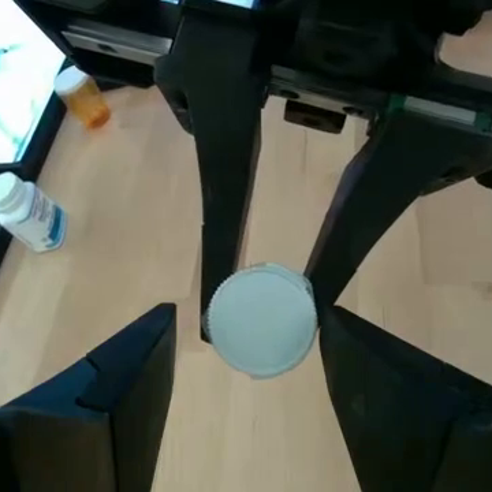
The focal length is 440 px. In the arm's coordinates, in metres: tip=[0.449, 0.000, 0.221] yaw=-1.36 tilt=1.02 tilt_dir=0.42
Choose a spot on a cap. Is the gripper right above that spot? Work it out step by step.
Cap: at (263, 319)
Spot straight below the gripper: (251, 327)
Offset right in the picture: about 0.003 m
Offset up in the picture: about 0.003 m
Picture right, in the arm's axes = (cos(yaw), sin(yaw)) = (cos(-1.36), sin(-1.36)) = (0.209, -0.978)
Picture up, in the arm's axes = (-sin(yaw), cos(yaw)) = (0.978, 0.209)
Move = offset right * picture right + offset up * picture up = 0.003 * (0.209, -0.978) + 0.003 * (0.978, 0.209) = (0.004, -0.002) m
Goal = tip + move = (0.449, 0.000) + (0.004, -0.002) = (0.453, -0.002) m
Length of the move = sqrt(0.004^2 + (-0.002)^2) = 0.004 m
Lined up (within 0.02 m)? 0.004 < 0.02, so yes
